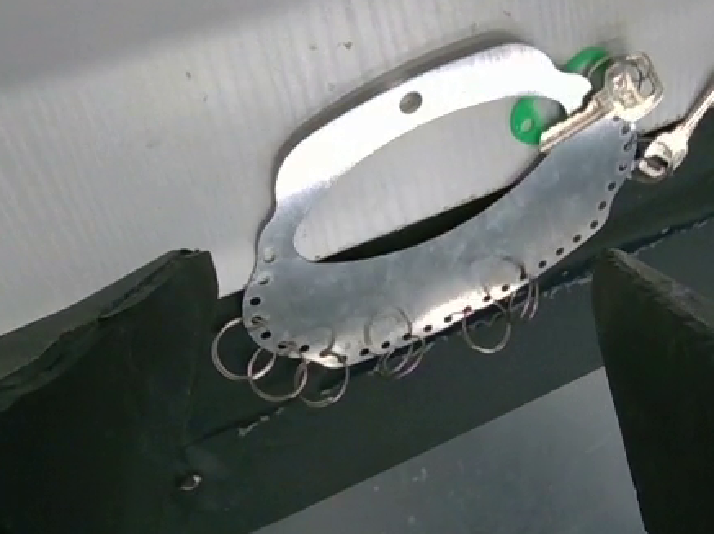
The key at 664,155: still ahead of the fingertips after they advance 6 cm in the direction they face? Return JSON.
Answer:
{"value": true}
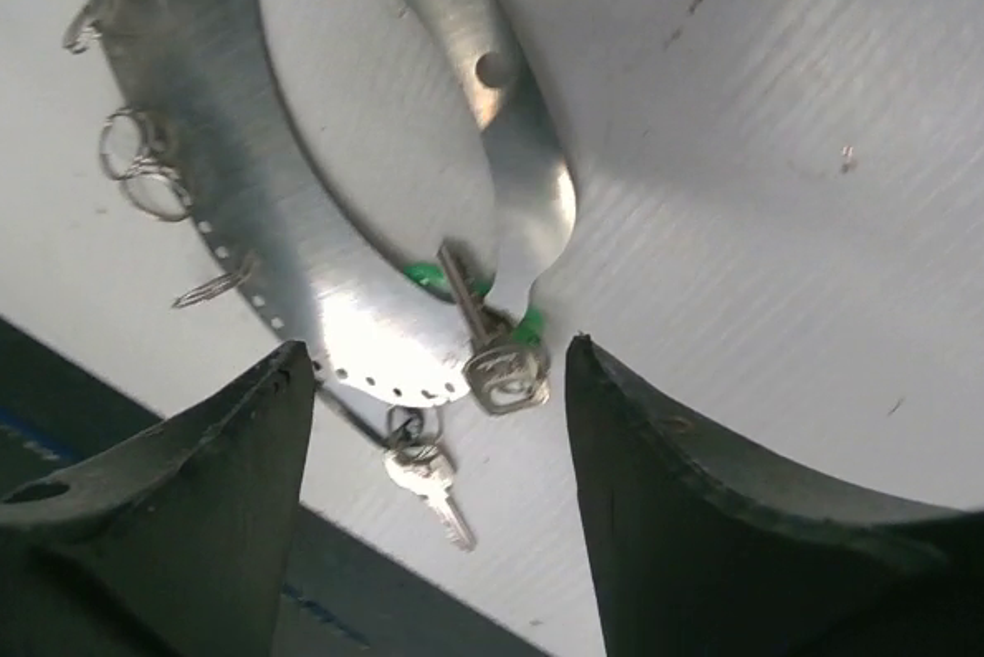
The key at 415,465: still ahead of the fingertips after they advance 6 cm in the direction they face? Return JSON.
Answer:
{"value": false}
